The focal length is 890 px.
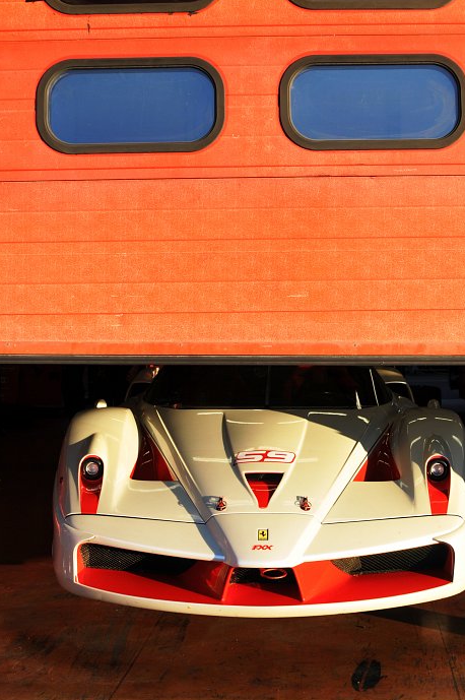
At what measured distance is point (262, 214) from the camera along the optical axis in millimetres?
3846

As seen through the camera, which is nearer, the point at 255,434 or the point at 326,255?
the point at 326,255

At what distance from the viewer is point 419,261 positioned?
380 cm

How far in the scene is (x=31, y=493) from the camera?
777 centimetres

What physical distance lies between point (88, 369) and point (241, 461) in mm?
7636

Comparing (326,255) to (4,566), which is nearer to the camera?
(326,255)

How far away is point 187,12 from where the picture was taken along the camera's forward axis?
3844 millimetres

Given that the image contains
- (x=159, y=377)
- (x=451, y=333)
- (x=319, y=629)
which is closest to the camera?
(x=451, y=333)

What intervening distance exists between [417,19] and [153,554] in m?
2.67

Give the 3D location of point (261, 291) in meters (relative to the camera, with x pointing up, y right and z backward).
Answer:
(0.25, 0.12, -3.82)

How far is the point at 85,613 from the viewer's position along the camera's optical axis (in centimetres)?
505

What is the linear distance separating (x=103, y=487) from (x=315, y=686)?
1348 mm

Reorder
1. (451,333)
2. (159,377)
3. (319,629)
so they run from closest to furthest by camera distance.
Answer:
1. (451,333)
2. (319,629)
3. (159,377)

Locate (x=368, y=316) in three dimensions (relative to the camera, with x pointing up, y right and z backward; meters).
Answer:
(0.14, 0.58, -3.78)

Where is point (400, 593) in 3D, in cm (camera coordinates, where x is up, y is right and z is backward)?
(-109, 75, -404)

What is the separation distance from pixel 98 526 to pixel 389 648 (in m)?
1.57

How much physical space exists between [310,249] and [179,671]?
208 centimetres

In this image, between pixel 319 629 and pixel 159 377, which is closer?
pixel 319 629

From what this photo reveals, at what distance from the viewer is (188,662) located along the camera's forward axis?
439 centimetres

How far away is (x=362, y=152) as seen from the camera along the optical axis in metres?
3.83

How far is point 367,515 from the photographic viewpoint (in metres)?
4.24

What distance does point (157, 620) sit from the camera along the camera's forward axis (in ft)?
16.2

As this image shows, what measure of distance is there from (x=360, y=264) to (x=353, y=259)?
4 cm
